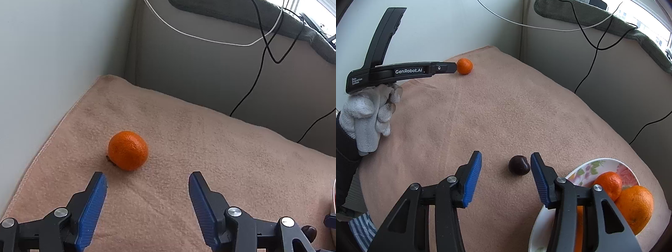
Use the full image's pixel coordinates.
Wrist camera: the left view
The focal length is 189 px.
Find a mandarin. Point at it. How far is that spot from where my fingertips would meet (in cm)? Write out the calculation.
Where the fingertips would meet: at (147, 176), depth: about 13.1 cm
Mandarin: at (128, 150), depth: about 15.8 cm
Ahead = object depth - fingertip depth = 15.8 - 13.1 = 2.7 cm
Right of the fingertips: about -1.6 cm
Down from the fingertips: about -1.6 cm
Straight-line distance = sqrt(ahead^2 + right^2 + down^2) = sqrt(2.7^2 + (-1.6)^2 + (-1.6)^2) = 3.5 cm
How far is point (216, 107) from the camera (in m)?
0.408
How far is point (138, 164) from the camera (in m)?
0.166
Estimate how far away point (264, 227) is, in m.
0.066
